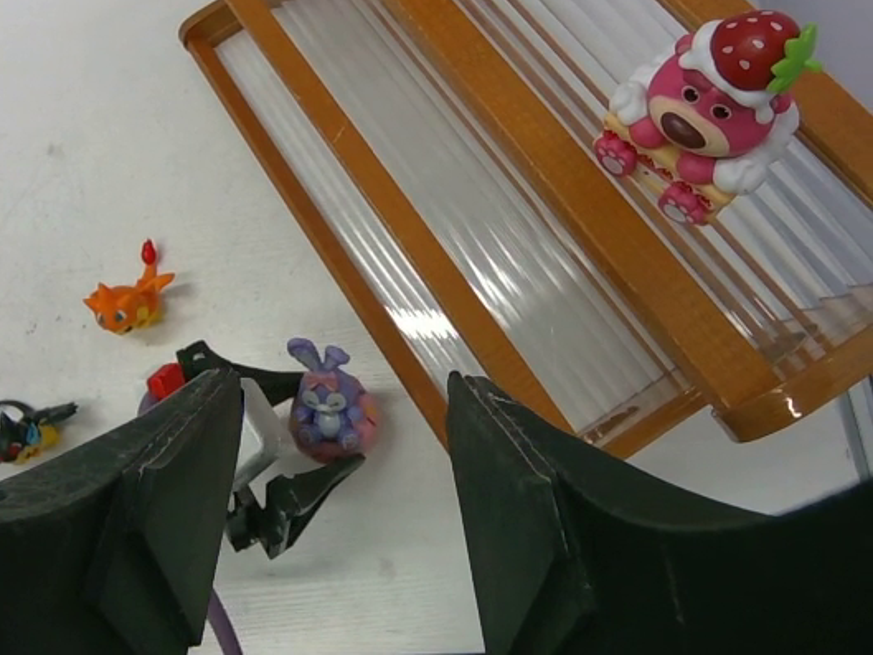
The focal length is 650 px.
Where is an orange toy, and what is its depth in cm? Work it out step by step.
Position in the image: (124, 309)
Edges: (102, 326), (159, 274)
Size in the image = sqrt((159 - 102)^2 + (326 - 274)^2) = 77 px
True size: about 6.3 cm
Distance from the camera = focal length * true size / size in the image = 650 * 6.3 / 77 = 53.2 cm
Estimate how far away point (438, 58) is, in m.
0.26
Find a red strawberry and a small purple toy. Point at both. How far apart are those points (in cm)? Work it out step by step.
Red strawberry: at (748, 43), depth: about 16.3 cm
Small purple toy: at (334, 411), depth: about 42.6 cm
Difference across the image: about 19.0 cm
Depth difference = 42.6 - 16.3 = 26.3 cm
Straight-line distance = sqrt(difference across the image^2 + depth difference^2) = sqrt(19.0^2 + 26.3^2) = 32.4 cm
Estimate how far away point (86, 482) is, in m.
0.07
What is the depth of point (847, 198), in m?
0.22
